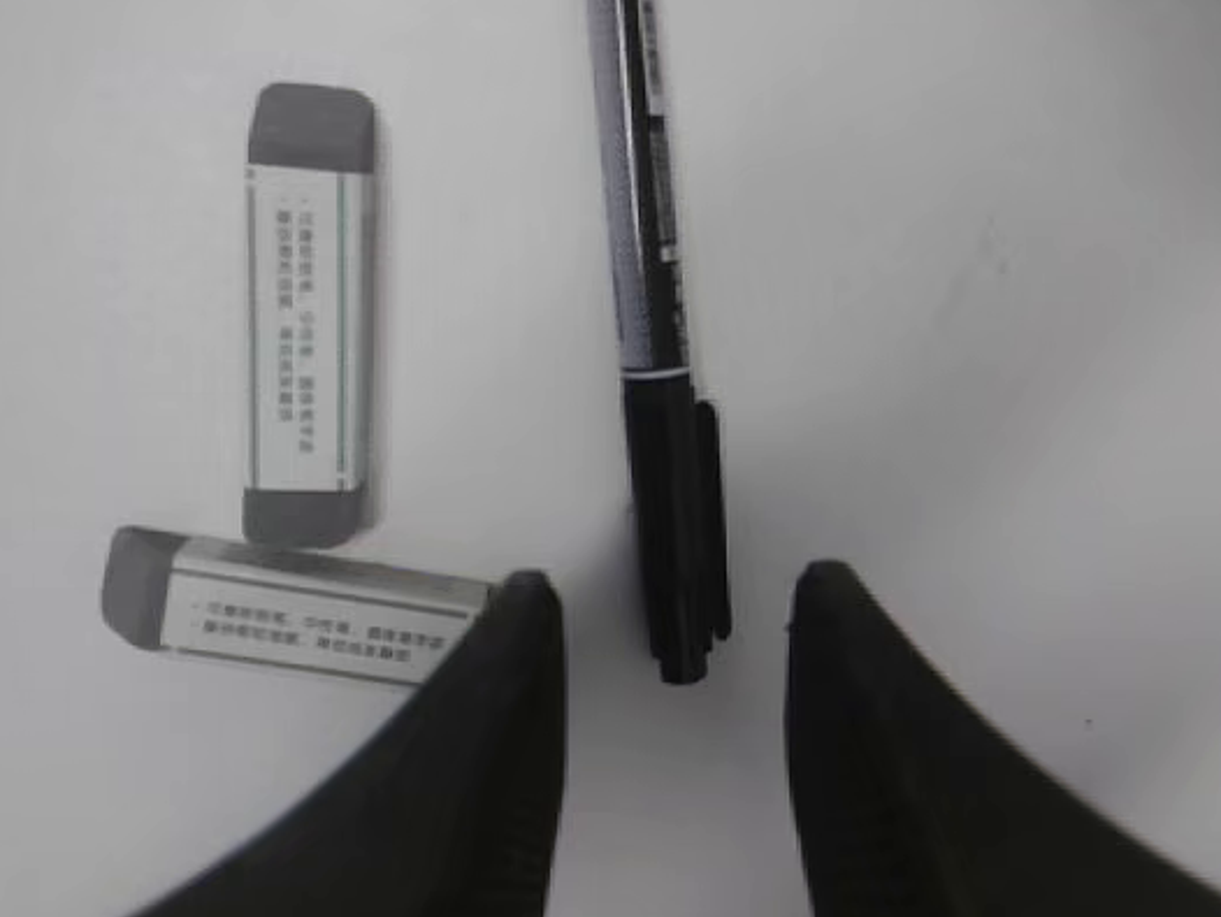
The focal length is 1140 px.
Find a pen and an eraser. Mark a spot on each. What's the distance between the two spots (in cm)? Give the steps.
Pen: pixel (672, 425), depth ≈ 16.9 cm
Eraser: pixel (309, 156), depth ≈ 15.6 cm
Gap in the image plane ≈ 6.1 cm
Depth gap = 16.9 - 15.6 = 1.3 cm
Straight-line distance = sqrt(gap in the image plane^2 + depth gap^2) = sqrt(6.1^2 + 1.3^2) = 6.2 cm
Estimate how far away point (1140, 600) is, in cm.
19.4
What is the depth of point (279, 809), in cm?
18.2
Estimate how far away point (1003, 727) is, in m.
0.196
